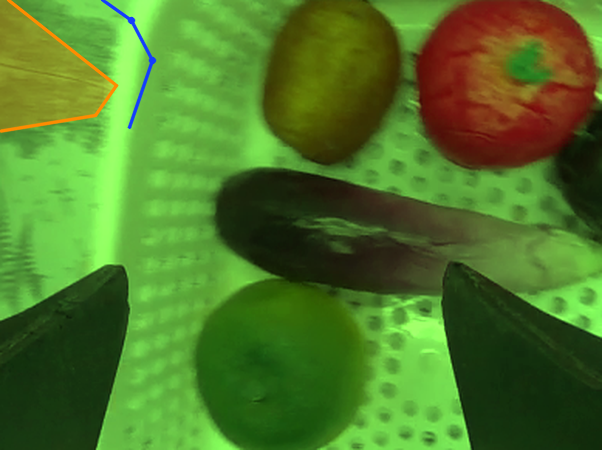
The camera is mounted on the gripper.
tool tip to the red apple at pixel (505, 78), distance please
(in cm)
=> Roughly 10.1 centimeters.
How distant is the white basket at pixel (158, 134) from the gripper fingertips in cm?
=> Roughly 10.4 centimeters.
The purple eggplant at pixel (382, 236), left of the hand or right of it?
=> Right.
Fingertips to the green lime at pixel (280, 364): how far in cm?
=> Roughly 9.5 centimeters.
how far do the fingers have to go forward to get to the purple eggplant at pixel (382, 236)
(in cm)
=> Roughly 6.0 centimeters.
